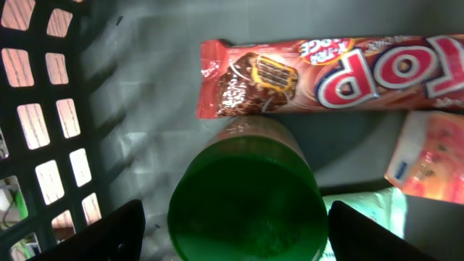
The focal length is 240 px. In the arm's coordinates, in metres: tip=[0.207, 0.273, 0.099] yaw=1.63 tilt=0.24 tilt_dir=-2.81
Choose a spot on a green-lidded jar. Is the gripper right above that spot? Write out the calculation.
Green-lidded jar: pixel (247, 214)
Spot straight below the gripper: (231, 214)
Offset right in the image ~ 0.006 m
Offset up in the image ~ 0.005 m
Image right, in the arm's axes = (cos(yaw), sin(yaw)) = (cos(1.63), sin(1.63)) = (-0.059, 0.998)
Image up, in the arm's axes = (-sin(yaw), cos(yaw)) = (-0.998, -0.059)
Move = offset right * image right + offset up * image up = 0.006 * (-0.059, 0.998) + 0.005 * (-0.998, -0.059) = (-0.005, 0.006) m
New position = tip + move = (0.207, 0.273) + (-0.005, 0.006) = (0.202, 0.279) m
Distance to move = sqrt((-0.005)**2 + 0.006**2) = 0.008 m
Lined up (within 0.02 m)? 0.008 < 0.02, so yes
